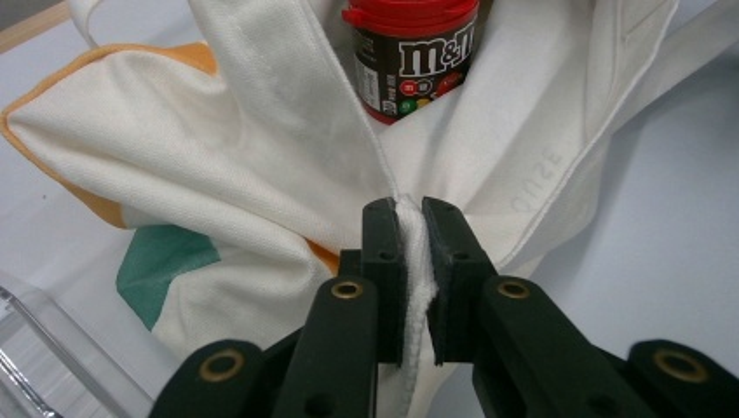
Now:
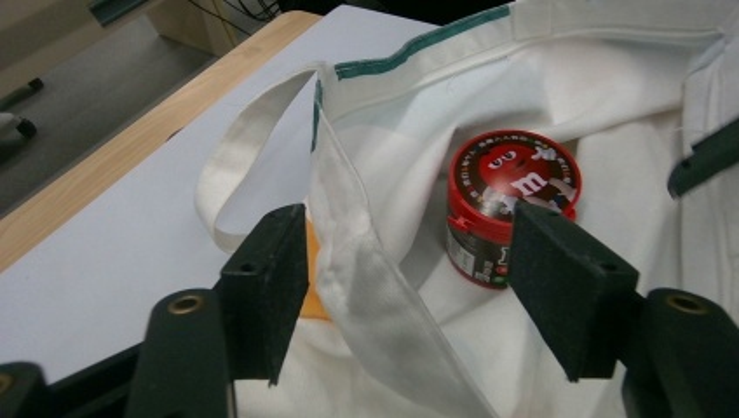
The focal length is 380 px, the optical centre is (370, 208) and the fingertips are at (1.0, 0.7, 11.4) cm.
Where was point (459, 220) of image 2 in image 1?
[353, 14]
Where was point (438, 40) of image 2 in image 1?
out of view
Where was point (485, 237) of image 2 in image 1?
[379, 31]
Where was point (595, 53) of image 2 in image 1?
out of view
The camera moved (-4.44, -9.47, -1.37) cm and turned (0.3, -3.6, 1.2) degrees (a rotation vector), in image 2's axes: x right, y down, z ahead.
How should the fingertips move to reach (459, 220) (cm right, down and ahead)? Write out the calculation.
Match in image 1: (353, 14)
Lens distortion: small
Corrected for the turn = (353, 14) rotated by (-0.3, 3.6, -1.2) degrees = (373, 17)
Parallax in y = 17 - 220 = -203 px
Pixels from centre = 17 - 208 = -191 px
Depth = (focal length × move down - pixels from centre × move ahead) / parallax = (380 × (-9.47) - (-191) × (-1.37)) / (-203) = (-3598.6 - 261.67) / (-203) = -3860.27 / (-203) = 19.0 cm
Right of the camera = (x - centre x) × depth / focal length = (459 - 370) × 19.0 / 380 = 4.5 cm
Down from the camera = (y - centre y) × depth / focal length = (220 - 208) × 19.0 / 380 = 0.6 cm
Offset = (right, down, depth) - fingertips = (4.5, 0.6, 19.0) - (1.0, 0.7, 11.4) = (3.5, -0.1, 7.6) cm
Between the fingers? no
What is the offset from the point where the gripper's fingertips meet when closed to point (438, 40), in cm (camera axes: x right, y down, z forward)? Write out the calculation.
Match in image 1: out of view, so can't triangulate
Depth ≈ 26.6 cm
Right of the camera = (x - centre x) × depth / focal length = (438 - 370) × 26.6 / 380 = 4.8 cm
Down from the camera = (y - centre y) × depth / focal length = (40 - 208) × 26.6 / 380 = -11.8 cm
Offset = (right, down, depth) - fingertips = (4.8, -11.8, 26.6) - (1.0, 0.7, 11.4) = (3.8, -12.5, 15.2) cm
Between the fingers? no
